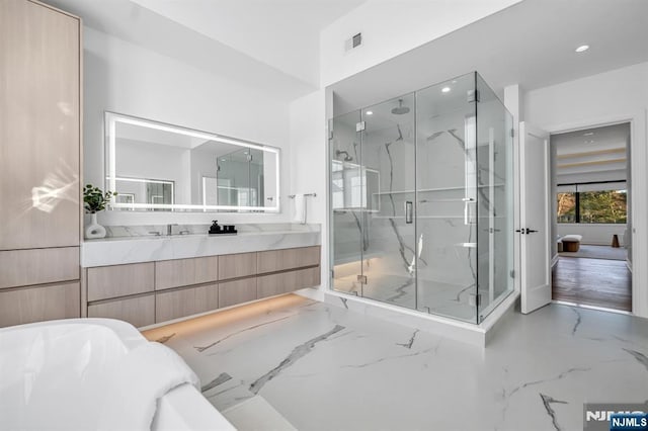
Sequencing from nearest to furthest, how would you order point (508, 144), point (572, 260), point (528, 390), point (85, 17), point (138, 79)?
1. point (528, 390)
2. point (85, 17)
3. point (138, 79)
4. point (508, 144)
5. point (572, 260)

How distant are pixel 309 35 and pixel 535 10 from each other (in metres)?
2.27

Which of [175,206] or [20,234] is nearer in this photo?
[20,234]

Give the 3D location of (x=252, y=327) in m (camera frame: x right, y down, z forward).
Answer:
(-0.66, 1.04, 2.63)

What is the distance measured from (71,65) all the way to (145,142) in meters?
0.83

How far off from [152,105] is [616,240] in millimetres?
11609

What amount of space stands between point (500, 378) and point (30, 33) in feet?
12.1

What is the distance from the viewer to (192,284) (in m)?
2.43

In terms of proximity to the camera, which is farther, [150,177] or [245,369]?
[150,177]

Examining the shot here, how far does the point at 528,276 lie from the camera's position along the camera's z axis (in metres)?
3.13

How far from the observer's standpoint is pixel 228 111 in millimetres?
3303

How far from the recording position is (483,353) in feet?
6.86

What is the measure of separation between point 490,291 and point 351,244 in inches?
59.4

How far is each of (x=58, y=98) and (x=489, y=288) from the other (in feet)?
12.3

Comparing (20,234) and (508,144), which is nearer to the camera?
(20,234)

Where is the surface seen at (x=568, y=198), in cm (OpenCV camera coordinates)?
(827, -57, 958)

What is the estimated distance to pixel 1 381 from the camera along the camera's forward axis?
3.63 ft

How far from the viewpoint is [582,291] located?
3746 millimetres

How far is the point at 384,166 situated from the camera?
3.33 metres

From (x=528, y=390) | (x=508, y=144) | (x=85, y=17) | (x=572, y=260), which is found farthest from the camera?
(x=572, y=260)

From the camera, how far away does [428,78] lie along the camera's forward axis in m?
3.30

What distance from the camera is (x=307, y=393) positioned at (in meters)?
1.62

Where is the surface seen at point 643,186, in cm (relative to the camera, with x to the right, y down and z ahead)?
(324, -29, 287)
